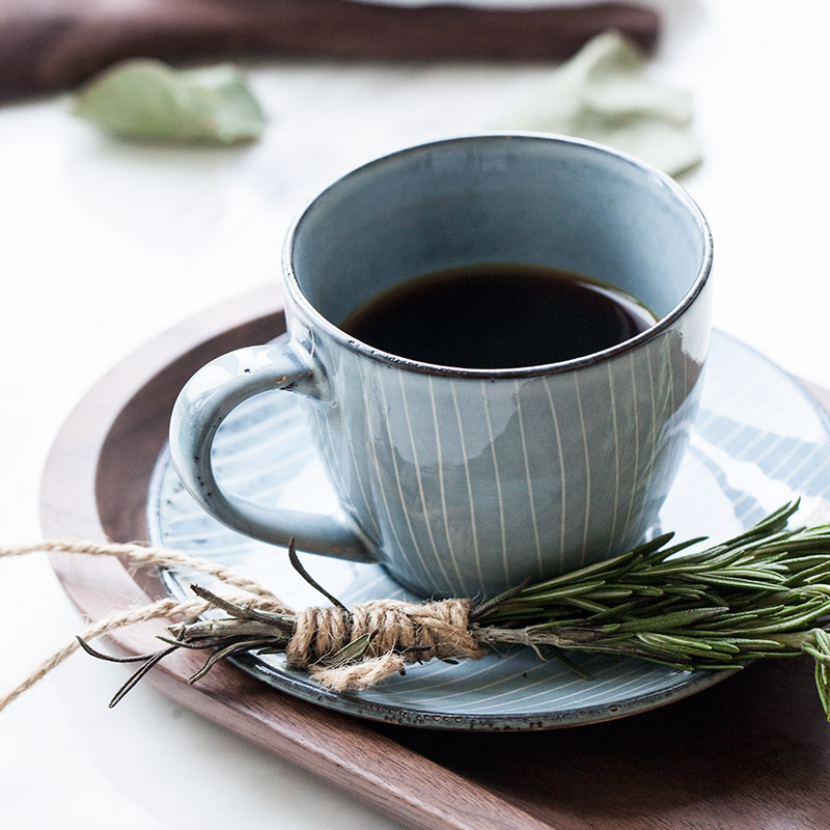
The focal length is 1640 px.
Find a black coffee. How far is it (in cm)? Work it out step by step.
Location: (499, 316)
Endpoints: (340, 326), (648, 313)
Size in pixels = √((648 - 340)² + (326 - 313)²) = 308 px
True size ≈ 7.1 cm
Depth = focal length × true size / size in pixels = 1640 × 7.1 / 308 = 37.8 cm
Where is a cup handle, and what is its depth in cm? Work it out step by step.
Location: (205, 424)
Endpoints: (214, 360), (301, 549)
Size in pixels = √((301 - 214)² + (549 - 360)²) = 208 px
True size ≈ 4.0 cm
Depth = focal length × true size / size in pixels = 1640 × 4.0 / 208 = 31.5 cm
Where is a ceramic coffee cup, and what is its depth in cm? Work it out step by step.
Location: (461, 424)
Endpoints: (237, 528), (697, 213)
Size in pixels = √((697 - 237)² + (528 - 213)²) = 558 px
True size ≈ 10.9 cm
Depth = focal length × true size / size in pixels = 1640 × 10.9 / 558 = 32.0 cm
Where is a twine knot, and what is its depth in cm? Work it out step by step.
Location: (381, 637)
Endpoints: (285, 652), (468, 627)
Size in pixels = √((468 - 285)² + (652 - 627)²) = 185 px
True size ≈ 3.6 cm
Depth = focal length × true size / size in pixels = 1640 × 3.6 / 185 = 31.9 cm
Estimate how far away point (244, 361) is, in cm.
31.3
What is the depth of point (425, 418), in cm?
30.1
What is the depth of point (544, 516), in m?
0.312
